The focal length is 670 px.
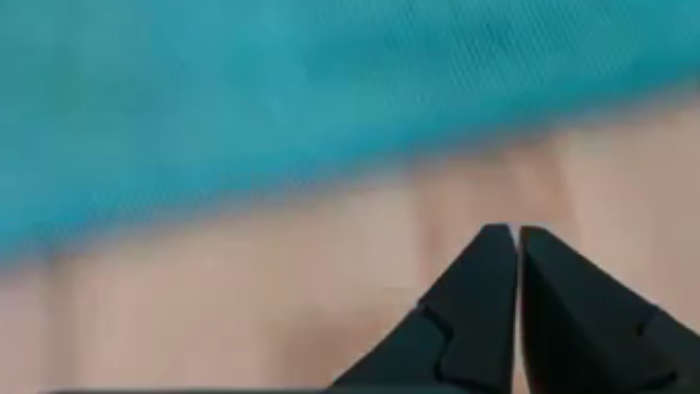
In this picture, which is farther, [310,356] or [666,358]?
[310,356]

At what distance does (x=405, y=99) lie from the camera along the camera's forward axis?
19.5 centimetres

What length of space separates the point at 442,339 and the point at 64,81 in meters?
0.189

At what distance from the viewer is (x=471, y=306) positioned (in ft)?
0.249

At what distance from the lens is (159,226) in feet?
0.659

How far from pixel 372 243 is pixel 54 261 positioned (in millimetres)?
91

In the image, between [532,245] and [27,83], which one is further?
[27,83]

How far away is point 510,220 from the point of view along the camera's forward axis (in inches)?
7.06

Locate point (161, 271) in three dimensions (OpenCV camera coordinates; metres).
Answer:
(-0.051, 0.020, 0.197)

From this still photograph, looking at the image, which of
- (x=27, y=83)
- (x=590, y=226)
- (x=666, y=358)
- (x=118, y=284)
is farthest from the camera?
(x=27, y=83)

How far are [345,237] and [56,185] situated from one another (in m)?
0.089

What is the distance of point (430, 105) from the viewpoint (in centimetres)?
19.3

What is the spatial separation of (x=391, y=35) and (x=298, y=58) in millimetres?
29

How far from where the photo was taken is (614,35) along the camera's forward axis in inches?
7.32

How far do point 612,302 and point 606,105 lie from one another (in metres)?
0.122

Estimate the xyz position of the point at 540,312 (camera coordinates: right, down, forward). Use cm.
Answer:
(2.4, 1.5, 8.3)

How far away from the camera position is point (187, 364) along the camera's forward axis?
0.188 m

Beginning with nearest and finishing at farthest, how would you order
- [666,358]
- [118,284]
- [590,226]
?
[666,358] < [590,226] < [118,284]

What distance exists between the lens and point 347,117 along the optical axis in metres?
0.198

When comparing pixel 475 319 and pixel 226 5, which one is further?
pixel 226 5

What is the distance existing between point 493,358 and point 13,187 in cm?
18.8

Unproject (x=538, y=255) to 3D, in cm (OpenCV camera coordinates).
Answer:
(2.6, 0.8, 9.0)

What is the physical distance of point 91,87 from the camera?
0.219 m
